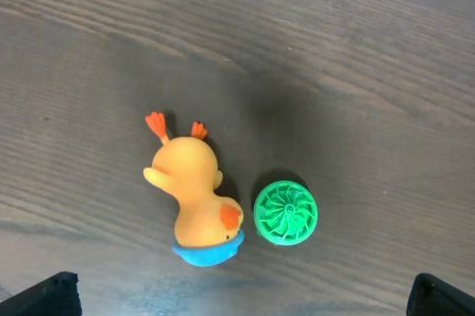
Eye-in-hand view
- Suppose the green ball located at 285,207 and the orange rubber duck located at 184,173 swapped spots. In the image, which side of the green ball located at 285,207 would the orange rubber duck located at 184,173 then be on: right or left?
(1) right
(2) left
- 1
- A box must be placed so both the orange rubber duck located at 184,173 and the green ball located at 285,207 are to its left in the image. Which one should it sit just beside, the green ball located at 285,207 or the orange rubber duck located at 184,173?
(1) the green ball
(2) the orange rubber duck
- 1
